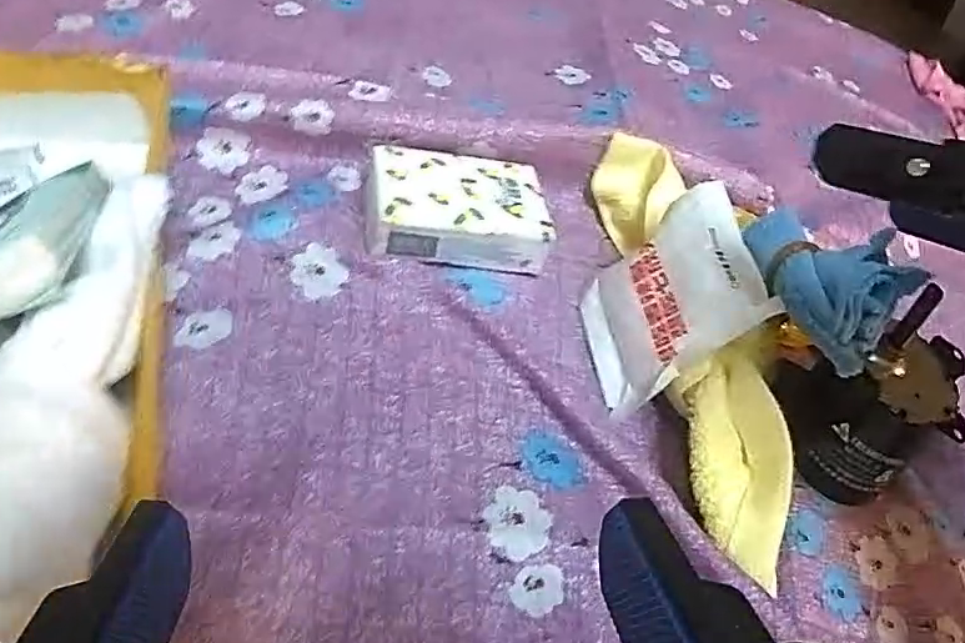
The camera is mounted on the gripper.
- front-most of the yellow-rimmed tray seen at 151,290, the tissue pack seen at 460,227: yellow-rimmed tray
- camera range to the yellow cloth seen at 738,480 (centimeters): 23.4
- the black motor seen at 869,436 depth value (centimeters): 23.9
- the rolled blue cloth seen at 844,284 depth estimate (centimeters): 23.8
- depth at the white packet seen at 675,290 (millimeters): 267
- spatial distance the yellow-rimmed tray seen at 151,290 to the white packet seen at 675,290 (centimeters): 17.9
